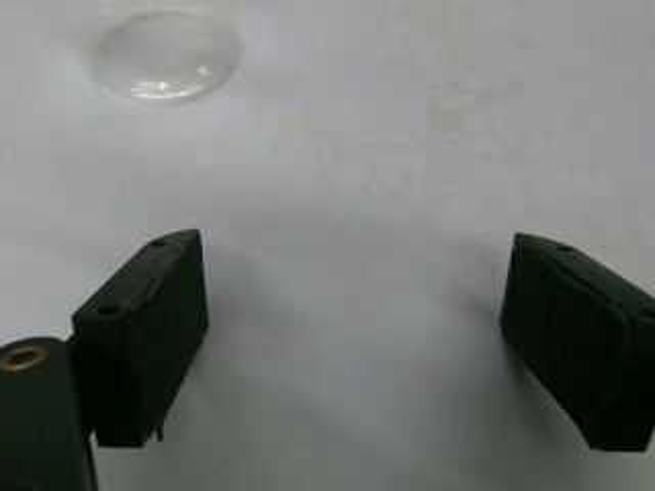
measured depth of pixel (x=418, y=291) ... 11.0 cm.
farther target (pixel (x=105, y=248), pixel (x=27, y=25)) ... Pixel (x=27, y=25).
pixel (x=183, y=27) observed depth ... 15.3 cm.
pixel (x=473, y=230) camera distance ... 11.9 cm.
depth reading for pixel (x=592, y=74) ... 15.2 cm.
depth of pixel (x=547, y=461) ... 9.3 cm.
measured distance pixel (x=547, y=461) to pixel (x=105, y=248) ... 11.3 cm.
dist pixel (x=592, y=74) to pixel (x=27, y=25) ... 19.4 cm.
